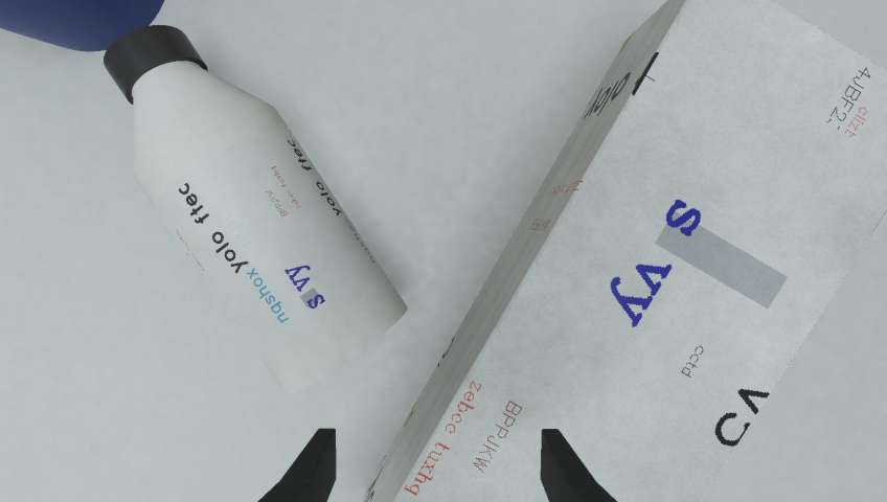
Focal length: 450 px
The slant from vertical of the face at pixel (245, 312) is 59 degrees.
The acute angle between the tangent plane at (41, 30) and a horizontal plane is 85 degrees.
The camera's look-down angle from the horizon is 86 degrees.
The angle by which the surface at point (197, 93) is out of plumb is 47 degrees.
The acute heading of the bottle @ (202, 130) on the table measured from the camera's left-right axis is 57 degrees.
